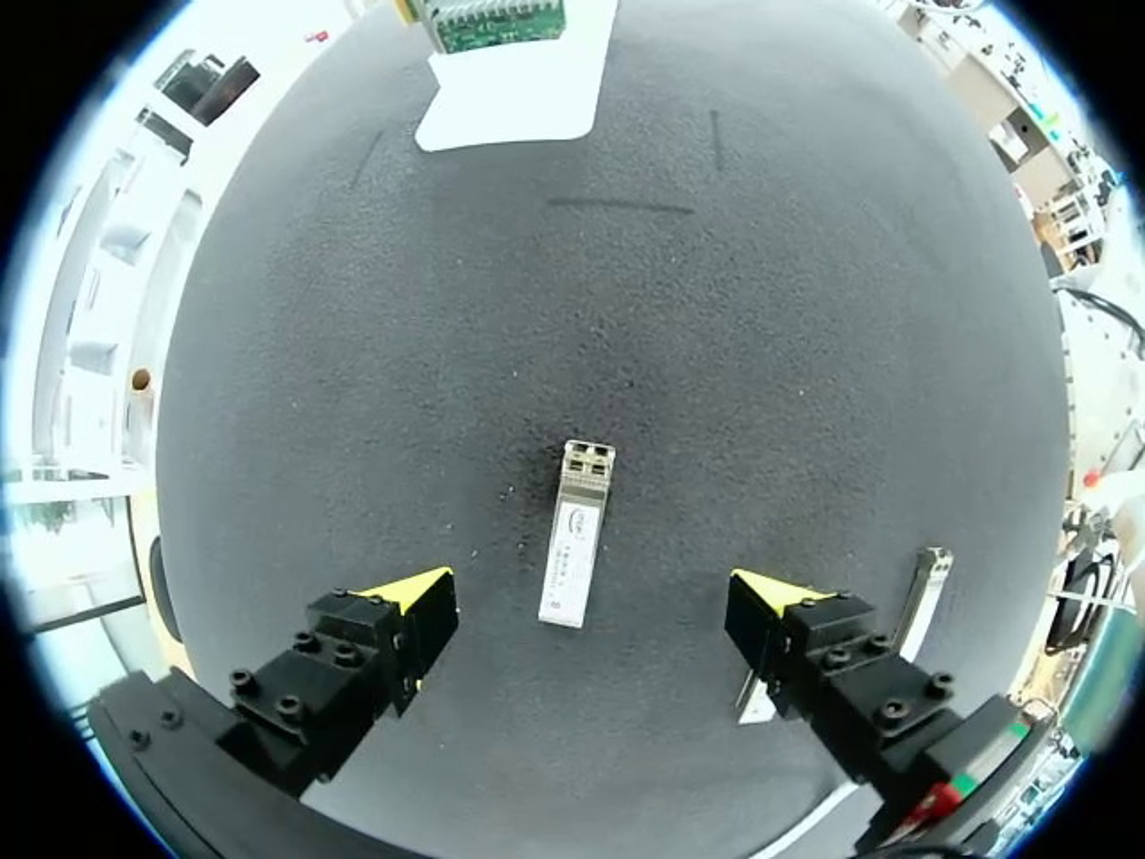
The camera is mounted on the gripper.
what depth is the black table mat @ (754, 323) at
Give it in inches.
I'd estimate 4 in.
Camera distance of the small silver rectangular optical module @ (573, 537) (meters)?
0.11 m from the camera.
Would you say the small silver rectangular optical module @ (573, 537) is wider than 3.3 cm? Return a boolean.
False
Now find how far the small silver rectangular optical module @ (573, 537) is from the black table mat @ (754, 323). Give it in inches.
Somewhere around 4 in.
